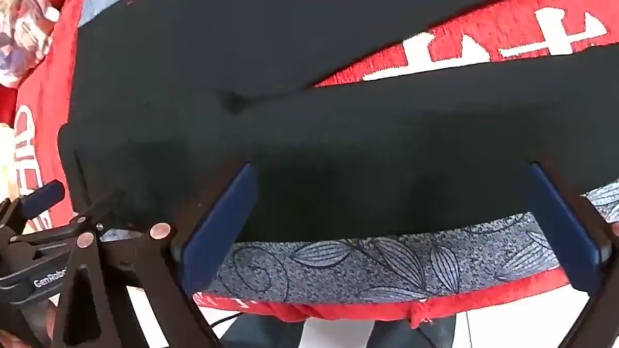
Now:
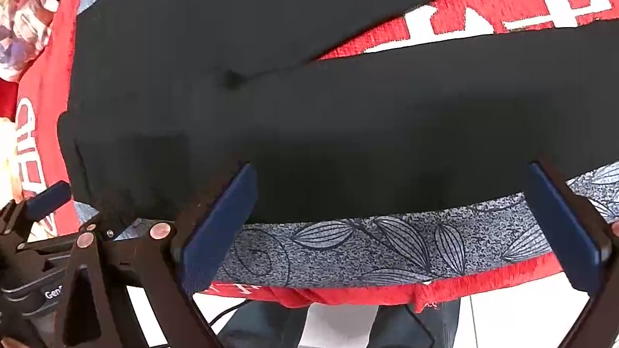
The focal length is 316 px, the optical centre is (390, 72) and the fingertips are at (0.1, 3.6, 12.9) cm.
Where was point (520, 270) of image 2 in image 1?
[513, 287]
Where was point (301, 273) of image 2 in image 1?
[299, 290]
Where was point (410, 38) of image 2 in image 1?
[407, 65]
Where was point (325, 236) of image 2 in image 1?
[323, 255]
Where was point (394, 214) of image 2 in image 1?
[390, 236]
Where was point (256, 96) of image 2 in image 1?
[258, 118]
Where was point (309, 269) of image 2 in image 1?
[307, 286]
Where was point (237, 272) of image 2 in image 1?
[236, 288]
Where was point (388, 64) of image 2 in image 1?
[387, 88]
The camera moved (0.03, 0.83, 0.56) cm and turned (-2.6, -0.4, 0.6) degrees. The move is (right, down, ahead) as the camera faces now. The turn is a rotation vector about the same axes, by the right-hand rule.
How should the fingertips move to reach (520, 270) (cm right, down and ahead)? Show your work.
In image 1: (513, 287)
Lens distortion: too large to triangulate
Estimated depth ≈ 21.1 cm
Right of the camera ≈ 10.9 cm
Down from the camera ≈ 16.7 cm
Offset = (right, down, depth) − fingertips = (10.9, 16.7, 21.1) − (0.1, 3.6, 12.9) = (10.8, 13.1, 8.2) cm
Would the fingertips close on that exact spot? no
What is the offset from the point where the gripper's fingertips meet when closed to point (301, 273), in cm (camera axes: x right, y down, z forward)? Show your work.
In image 1: (299, 290)
Lens distortion: too large to triangulate
Estimated depth ≈ 20.4 cm
Right of the camera ≈ -7.0 cm
Down from the camera ≈ 15.8 cm
Offset = (right, down, depth) − fingertips = (-7.0, 15.8, 20.4) − (0.1, 3.6, 12.9) = (-7.1, 12.2, 7.5) cm
Would the fingertips close on that exact spot? no
